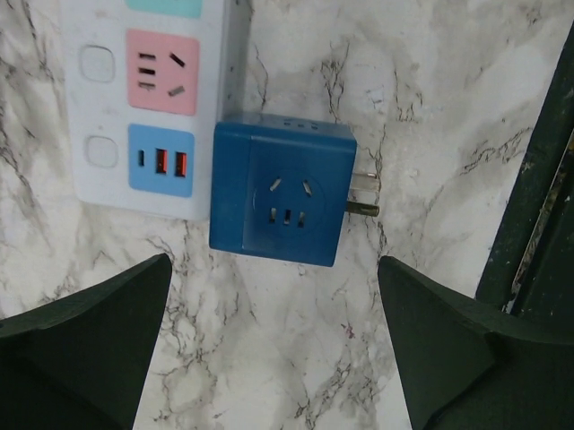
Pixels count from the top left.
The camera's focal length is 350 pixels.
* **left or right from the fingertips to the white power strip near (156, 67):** left
